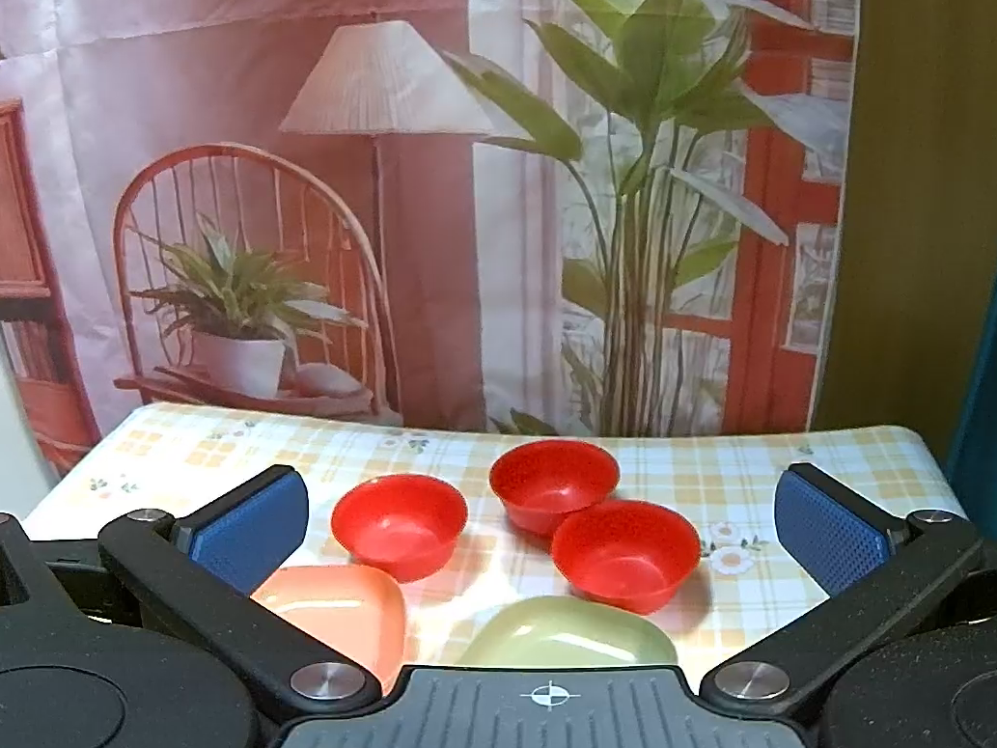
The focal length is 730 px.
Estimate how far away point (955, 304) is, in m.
0.769
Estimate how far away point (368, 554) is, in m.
0.581
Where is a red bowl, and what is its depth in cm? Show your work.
Pixel: (625, 555)
Edge pixels: (555, 532), (691, 571)
Size in pixels = sqrt((691 - 555)**2 + (571 - 532)**2) = 141 px
Physical size ~ 11.3 cm
Depth = focal length * physical size / size in pixels = 730 * 11.3 / 141 = 58.5 cm
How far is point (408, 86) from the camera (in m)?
0.727
